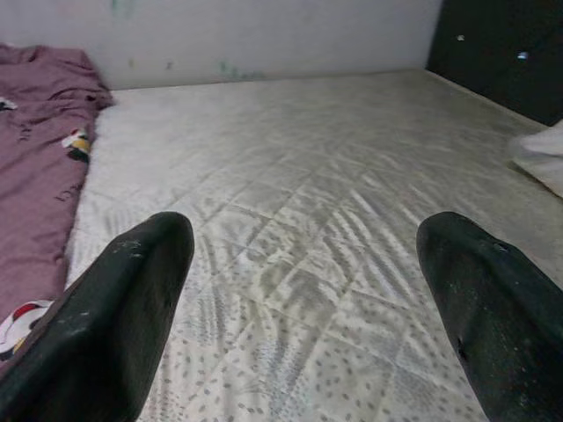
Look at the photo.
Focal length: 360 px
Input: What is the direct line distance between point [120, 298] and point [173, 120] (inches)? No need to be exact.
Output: 39 in
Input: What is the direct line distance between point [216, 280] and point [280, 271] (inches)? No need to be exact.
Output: 4 in
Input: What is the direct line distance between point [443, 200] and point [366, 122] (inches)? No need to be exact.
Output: 15 in
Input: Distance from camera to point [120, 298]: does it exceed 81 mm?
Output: nope
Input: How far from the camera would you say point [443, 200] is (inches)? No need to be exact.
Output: 29 in
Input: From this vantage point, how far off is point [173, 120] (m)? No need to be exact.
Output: 0.99 m
